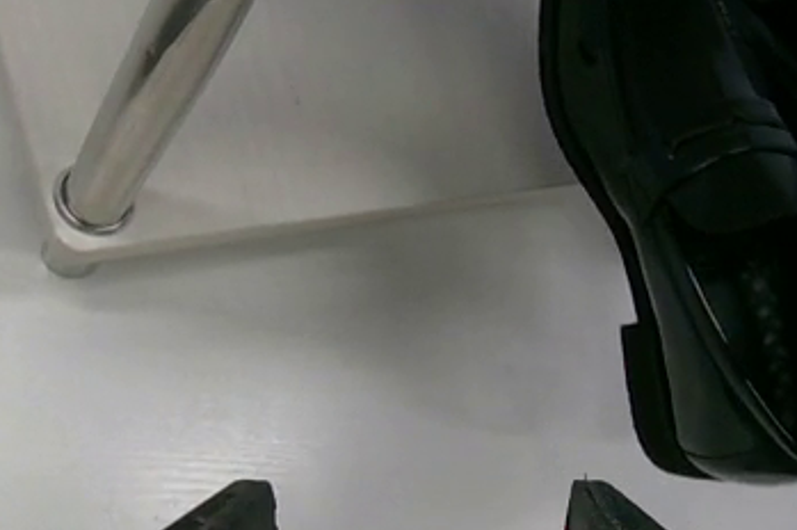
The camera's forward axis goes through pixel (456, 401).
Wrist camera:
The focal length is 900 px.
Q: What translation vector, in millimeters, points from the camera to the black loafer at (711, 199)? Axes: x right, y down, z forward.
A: (105, -83, 369)
